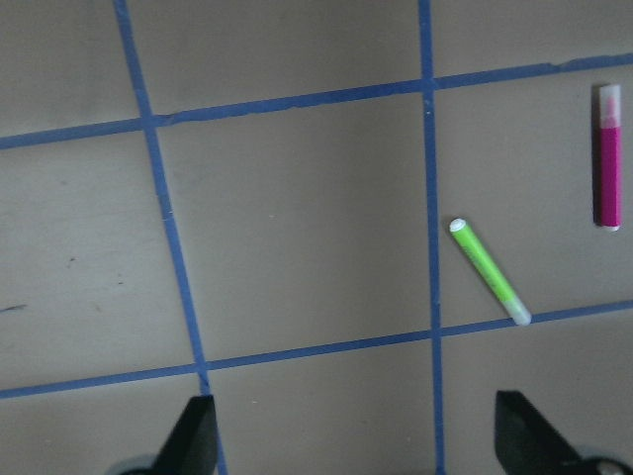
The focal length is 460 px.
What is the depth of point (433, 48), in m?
0.380
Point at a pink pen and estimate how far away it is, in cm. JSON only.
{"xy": [609, 93], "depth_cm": 39.9}
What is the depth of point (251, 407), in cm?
47.9
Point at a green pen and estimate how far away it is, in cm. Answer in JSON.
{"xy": [462, 233], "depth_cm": 42.0}
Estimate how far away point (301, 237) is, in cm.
42.4
